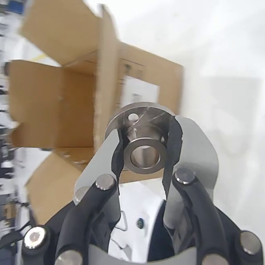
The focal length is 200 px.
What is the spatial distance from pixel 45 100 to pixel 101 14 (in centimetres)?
41.0

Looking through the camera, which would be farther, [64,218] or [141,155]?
[141,155]

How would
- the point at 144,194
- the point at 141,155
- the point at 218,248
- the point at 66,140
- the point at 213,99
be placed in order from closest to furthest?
the point at 218,248, the point at 141,155, the point at 213,99, the point at 144,194, the point at 66,140

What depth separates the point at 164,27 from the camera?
446 millimetres

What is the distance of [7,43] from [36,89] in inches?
281.94

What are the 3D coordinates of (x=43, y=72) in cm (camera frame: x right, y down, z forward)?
(-23.8, -15.5, 52.8)

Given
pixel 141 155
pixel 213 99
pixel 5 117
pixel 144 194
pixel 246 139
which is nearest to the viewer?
pixel 141 155

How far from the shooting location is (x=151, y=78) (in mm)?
350

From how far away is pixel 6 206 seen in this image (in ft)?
15.116

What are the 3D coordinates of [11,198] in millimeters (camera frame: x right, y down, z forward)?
(-2936, 1592, 4777)

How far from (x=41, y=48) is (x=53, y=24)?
0.157 metres

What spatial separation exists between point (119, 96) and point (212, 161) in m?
0.242

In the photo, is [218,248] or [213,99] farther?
[213,99]

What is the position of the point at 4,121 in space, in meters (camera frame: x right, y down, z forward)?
(-1.419, -0.118, 2.209)

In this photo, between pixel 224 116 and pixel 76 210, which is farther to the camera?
pixel 224 116

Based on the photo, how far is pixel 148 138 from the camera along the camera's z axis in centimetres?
12.0

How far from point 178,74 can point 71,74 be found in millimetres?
317

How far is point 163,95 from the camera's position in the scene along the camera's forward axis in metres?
0.370

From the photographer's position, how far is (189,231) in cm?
7.2

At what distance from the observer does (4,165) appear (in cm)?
495.4

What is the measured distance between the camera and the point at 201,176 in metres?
0.090

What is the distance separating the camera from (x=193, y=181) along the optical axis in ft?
0.263

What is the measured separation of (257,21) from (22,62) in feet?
1.718
